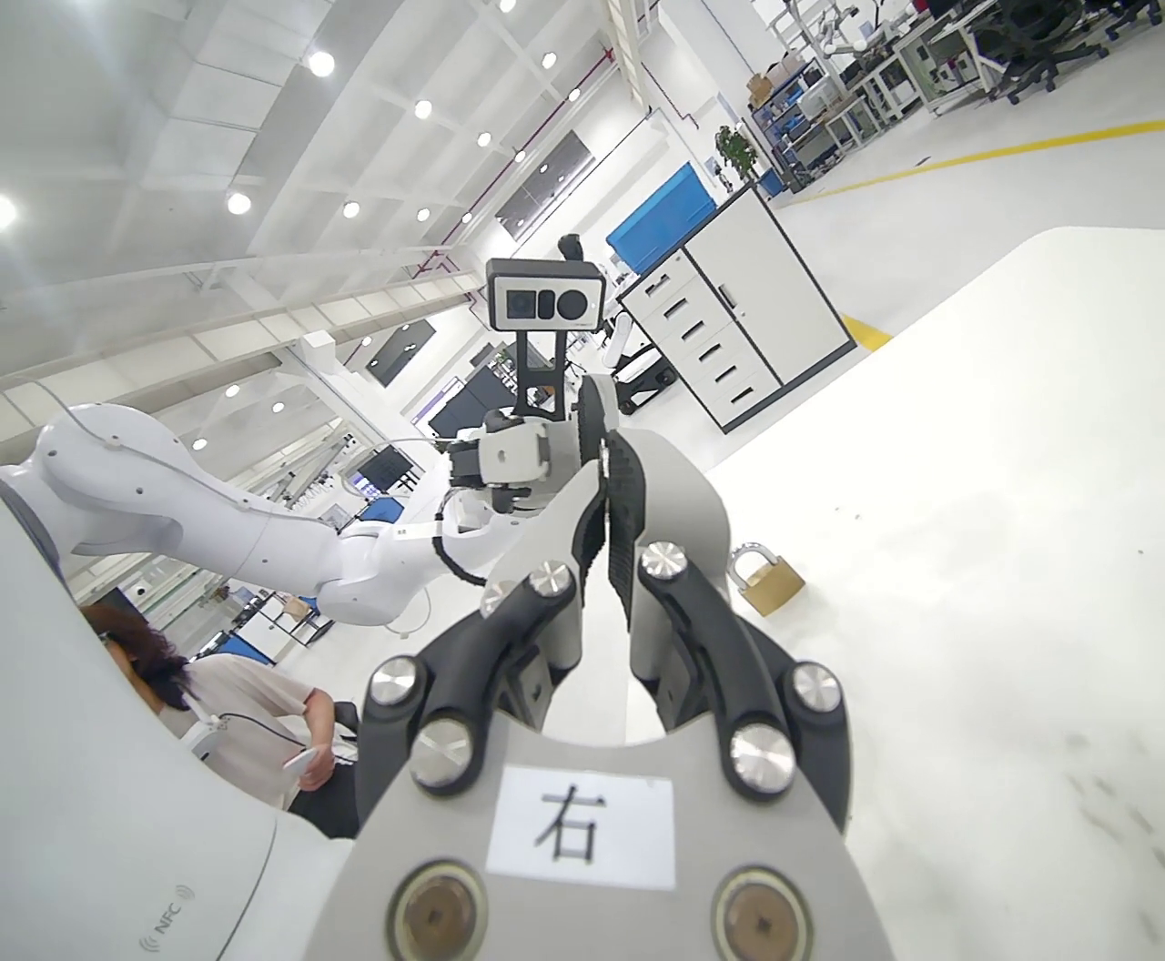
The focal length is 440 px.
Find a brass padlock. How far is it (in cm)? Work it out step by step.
Position in the image: (774, 581)
Endpoints: (741, 595), (779, 557)
Size in pixels = √((779 − 741)² + (595 − 557)²) = 54 px
Actual size ≈ 4.2 cm
Distance = focal length × actual size / size in pixels = 440 × 4.2 / 54 = 34.2 cm
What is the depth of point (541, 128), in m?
5.58
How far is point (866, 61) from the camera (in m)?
4.15
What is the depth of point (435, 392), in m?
5.64
